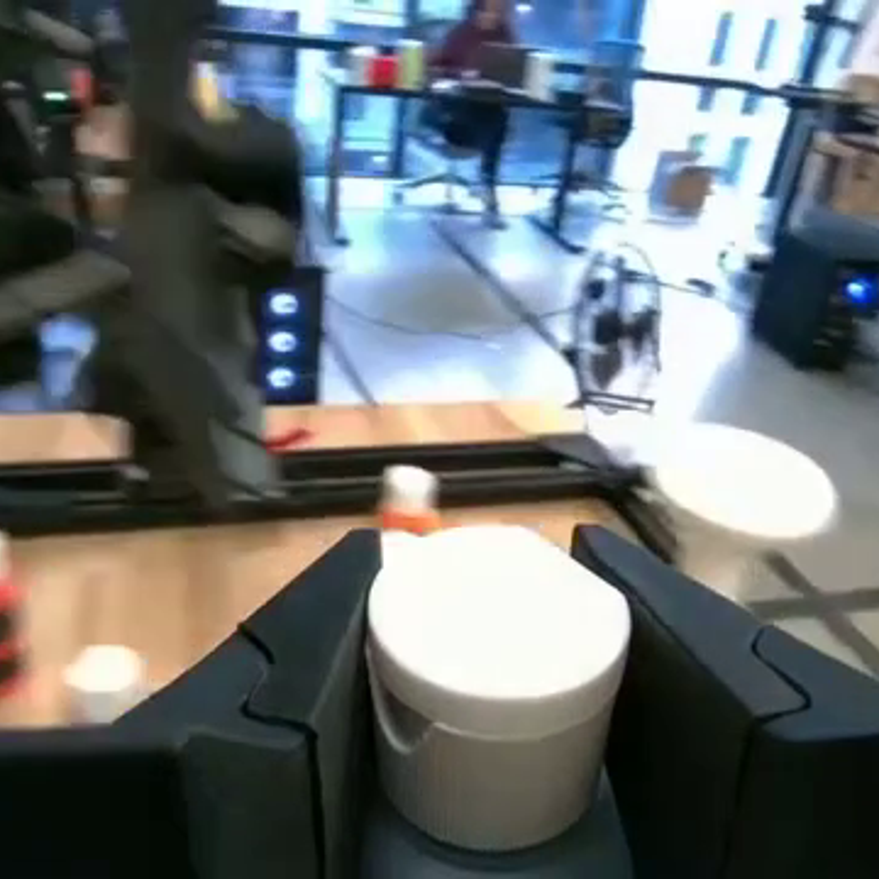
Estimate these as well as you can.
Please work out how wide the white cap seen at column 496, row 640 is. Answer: 0.026 m
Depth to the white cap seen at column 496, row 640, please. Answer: 0.077 m
